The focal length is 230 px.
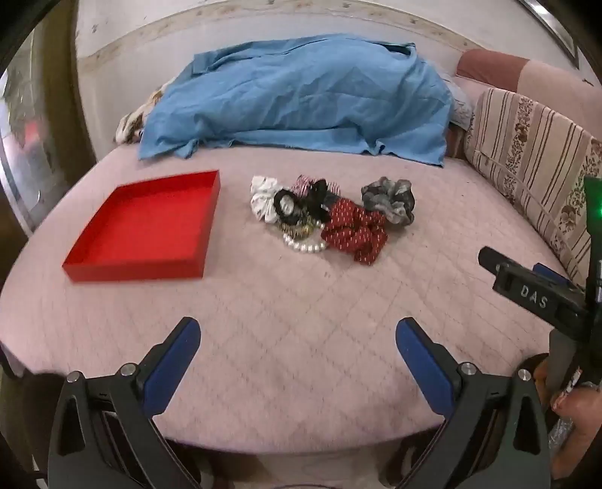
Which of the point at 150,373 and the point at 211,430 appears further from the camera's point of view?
the point at 211,430

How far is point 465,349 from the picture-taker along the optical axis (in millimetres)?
181

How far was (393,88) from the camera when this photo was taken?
0.487m

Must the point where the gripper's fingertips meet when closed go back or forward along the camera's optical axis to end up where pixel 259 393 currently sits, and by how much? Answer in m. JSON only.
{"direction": "forward", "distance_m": 0.043}

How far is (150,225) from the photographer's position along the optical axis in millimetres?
350

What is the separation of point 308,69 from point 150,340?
2.279 feet

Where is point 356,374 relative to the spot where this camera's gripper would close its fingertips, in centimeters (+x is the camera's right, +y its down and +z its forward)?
(5.2, 7.4, 5.1)

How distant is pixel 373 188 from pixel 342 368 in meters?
0.266

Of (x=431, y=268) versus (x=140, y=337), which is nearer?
(x=140, y=337)

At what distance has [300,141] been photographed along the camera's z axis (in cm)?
57.6

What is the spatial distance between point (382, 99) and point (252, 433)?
731mm

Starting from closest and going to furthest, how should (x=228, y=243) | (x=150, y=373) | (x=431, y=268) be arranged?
1. (x=150, y=373)
2. (x=431, y=268)
3. (x=228, y=243)

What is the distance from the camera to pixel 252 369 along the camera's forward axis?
18.9cm

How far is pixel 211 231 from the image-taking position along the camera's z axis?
34.7cm

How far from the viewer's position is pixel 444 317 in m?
0.212

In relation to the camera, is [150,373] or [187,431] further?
[187,431]

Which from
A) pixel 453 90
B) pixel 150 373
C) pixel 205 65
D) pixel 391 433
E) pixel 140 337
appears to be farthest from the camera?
pixel 205 65

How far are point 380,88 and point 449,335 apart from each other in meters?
0.616

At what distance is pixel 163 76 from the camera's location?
0.713 m

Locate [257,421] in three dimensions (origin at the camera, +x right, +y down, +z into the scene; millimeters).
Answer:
(-35, 143, 155)

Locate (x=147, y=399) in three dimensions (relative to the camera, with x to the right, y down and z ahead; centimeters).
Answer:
(-5.1, 4.9, 5.3)

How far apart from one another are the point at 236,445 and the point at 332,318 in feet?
0.516

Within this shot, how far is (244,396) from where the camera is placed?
171 millimetres

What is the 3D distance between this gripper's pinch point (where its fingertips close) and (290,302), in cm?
11.7

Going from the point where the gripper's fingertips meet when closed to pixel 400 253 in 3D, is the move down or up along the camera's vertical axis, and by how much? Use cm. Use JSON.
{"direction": "up", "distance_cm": 3.3}

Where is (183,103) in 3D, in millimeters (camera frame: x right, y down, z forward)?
(-388, -501, 587)

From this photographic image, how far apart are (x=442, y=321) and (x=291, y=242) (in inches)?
8.50
